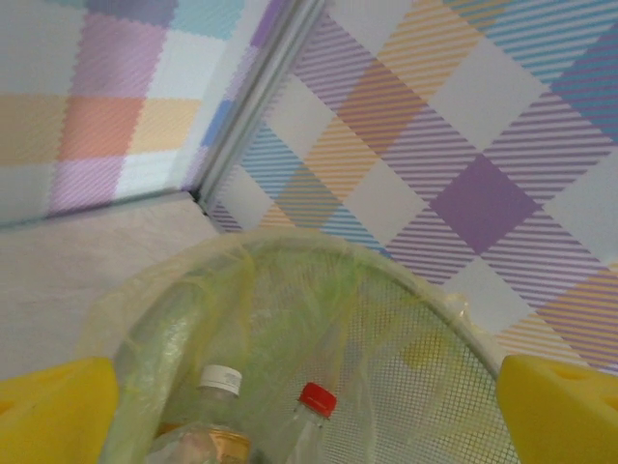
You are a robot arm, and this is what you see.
(1) What's the left-right and up-down distance between where the gripper is pointing and the white cap near x=224, y=377? Roughly is fine. Reply in plain English.
Solution: Aiming the tool tip at the white cap near x=224, y=377 without moving forward requires 6 cm left and 15 cm down.
(2) What's the along-axis gap between the gripper tips and the white cap near x=224, y=377? Roughly is fine. Reply in plain English.
Solution: Moving straight along its axis, the tool tip reaches the level of the white cap near x=224, y=377 after 14 cm.
